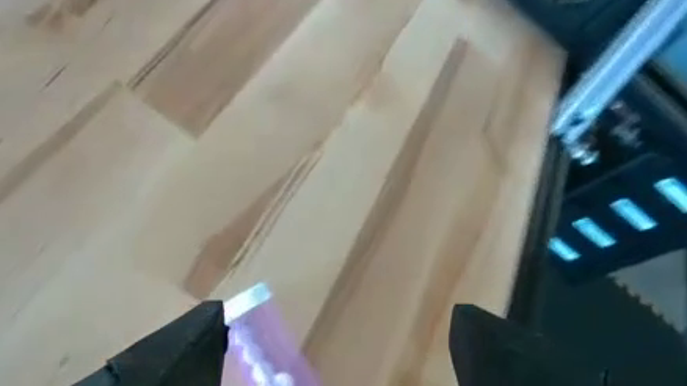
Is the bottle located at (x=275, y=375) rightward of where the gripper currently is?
nope
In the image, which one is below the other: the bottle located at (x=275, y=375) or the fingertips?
the bottle located at (x=275, y=375)
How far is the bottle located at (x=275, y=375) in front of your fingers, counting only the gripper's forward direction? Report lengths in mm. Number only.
65
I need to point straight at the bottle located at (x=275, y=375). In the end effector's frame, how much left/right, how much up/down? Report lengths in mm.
left by 20, then down by 57
